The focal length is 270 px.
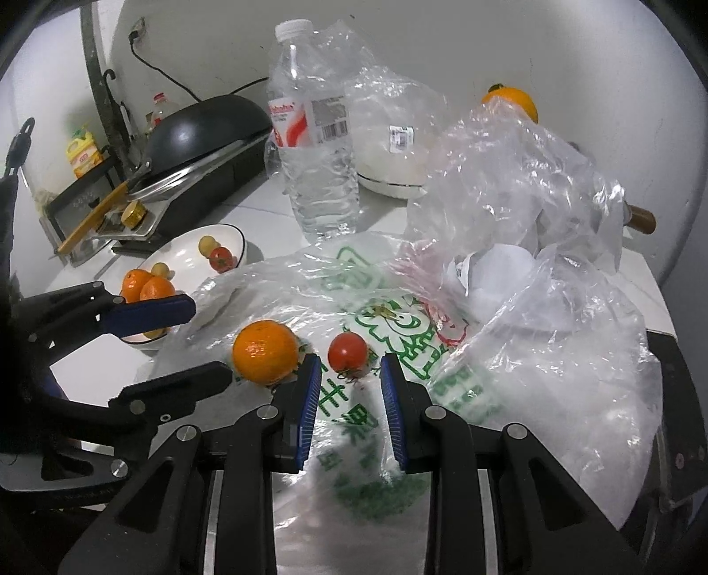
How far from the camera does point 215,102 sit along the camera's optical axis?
380 mm

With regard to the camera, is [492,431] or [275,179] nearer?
[492,431]

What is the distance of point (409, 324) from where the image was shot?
198 mm

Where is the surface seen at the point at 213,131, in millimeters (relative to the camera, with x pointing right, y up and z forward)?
(-238, 276, 374)

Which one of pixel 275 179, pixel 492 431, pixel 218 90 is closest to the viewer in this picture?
pixel 492 431

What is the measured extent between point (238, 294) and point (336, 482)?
145mm

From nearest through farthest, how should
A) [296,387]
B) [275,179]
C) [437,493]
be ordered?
1. [437,493]
2. [296,387]
3. [275,179]

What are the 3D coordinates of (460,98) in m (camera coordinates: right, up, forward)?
(0.205, 0.354, 0.385)

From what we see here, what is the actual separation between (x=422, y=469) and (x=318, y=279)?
0.550ft

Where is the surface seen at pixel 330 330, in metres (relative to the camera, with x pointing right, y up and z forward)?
(-0.015, -0.031, 0.204)

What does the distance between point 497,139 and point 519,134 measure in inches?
0.63

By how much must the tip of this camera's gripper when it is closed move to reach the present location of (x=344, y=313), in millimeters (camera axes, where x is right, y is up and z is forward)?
(-6, 18, 83)

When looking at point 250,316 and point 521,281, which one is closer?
point 521,281

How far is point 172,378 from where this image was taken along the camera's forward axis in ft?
0.303

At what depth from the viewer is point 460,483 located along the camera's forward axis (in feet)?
0.160

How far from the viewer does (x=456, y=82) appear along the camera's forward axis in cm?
36.4

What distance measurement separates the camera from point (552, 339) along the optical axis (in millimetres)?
135

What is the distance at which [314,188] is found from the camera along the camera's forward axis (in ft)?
0.767

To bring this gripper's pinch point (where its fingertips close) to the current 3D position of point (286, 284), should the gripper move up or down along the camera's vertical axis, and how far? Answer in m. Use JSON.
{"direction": "up", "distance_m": 0.040}

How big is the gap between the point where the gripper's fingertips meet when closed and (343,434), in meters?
0.054

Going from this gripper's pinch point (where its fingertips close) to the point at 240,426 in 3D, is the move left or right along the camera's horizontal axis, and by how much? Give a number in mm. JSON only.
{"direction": "left", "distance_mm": 34}

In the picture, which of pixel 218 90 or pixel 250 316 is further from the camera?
pixel 218 90

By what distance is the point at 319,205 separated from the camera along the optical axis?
247 millimetres

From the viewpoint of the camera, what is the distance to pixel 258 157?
1.502ft

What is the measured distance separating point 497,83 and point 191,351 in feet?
1.927

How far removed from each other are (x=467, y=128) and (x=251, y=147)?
393mm
